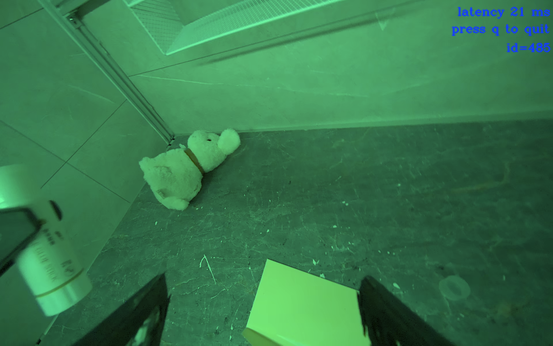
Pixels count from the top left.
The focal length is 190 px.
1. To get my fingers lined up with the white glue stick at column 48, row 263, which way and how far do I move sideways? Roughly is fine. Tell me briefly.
Should be 137 mm to the left.
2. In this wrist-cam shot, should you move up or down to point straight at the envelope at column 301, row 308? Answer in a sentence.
It has to go down to point at the envelope at column 301, row 308.
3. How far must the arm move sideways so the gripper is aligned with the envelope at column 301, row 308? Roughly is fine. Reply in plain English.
65 mm to the right to line up with the envelope at column 301, row 308.
